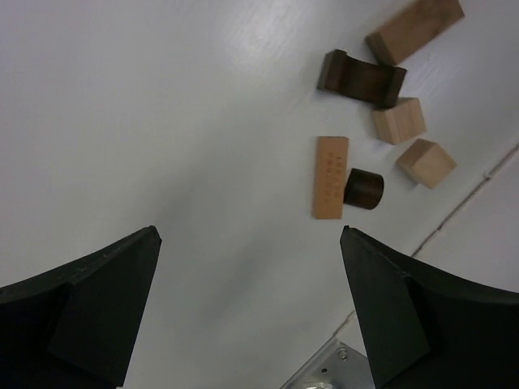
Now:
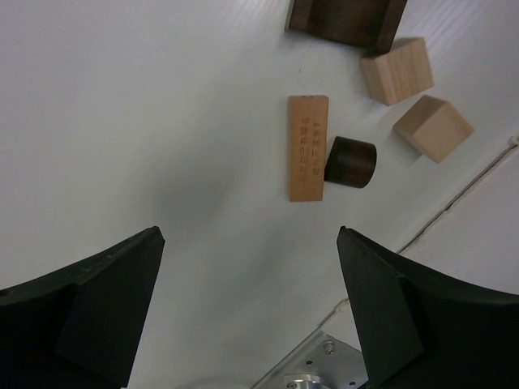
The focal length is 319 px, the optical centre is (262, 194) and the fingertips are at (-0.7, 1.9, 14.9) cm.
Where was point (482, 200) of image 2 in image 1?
[466, 221]
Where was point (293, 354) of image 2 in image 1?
[310, 362]
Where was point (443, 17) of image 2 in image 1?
[430, 84]
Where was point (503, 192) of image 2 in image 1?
[481, 215]
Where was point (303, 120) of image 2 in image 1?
[329, 154]
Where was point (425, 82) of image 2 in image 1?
[420, 129]
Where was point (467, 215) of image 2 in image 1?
[455, 234]
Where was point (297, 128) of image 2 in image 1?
[324, 161]
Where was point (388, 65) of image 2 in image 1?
[393, 115]
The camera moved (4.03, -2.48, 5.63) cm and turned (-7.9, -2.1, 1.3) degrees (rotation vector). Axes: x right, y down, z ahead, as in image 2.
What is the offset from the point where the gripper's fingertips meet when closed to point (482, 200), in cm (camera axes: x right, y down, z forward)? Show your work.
Match in image 1: (466, 221)
Lens distortion: small
Without the rotation = (466, 221) rotated by (7.9, 2.1, -1.3) degrees = (483, 172)
Disparity in y = 172 − 200 = -28 px
Pixels from centre = 172 − 194 = -22 px
Depth = (focal length × move down − pixels from centre × move ahead) ÷ disparity = (319 × (-2.48) − (-22) × 5.63) ÷ (-28) = (-791.12 − (-123.86)) ÷ (-28) = -667.26 ÷ (-28) = 23.8 cm
Right of the camera ≈ 16.6 cm
Down from the camera ≈ 0.4 cm
From the fingertips = (right, down, depth) − fingertips = (16.6, 0.4, 23.8) − (-0.7, 1.9, 14.9) = (17.3, -1.5, 8.9) cm
Between the fingers? no
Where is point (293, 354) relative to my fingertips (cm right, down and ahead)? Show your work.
Match in image 1: (310, 362)
Lens distortion: small
Without the rotation = (310, 362) rotated by (7.9, 2.1, -1.3) degrees = (322, 309)
Disparity in y = 309 − 354 = -45 px
Pixels from centre = 309 − 194 = 115 px
Depth = (focal length × move down − pixels from centre × move ahead) ÷ disparity = (319 × (-2.48) − 115 × 5.63) ÷ (-45) = (-791.12 − 647.45) ÷ (-45) = -1438.57 ÷ (-45) = 32.0 cm
Right of the camera ≈ 3.2 cm
Down from the camera ≈ 16.2 cm
From the fingertips = (right, down, depth) − fingertips = (3.2, 16.2, 32.0) − (-0.7, 1.9, 14.9) = (3.9, 14.3, 17.1) cm
Between the fingers? no
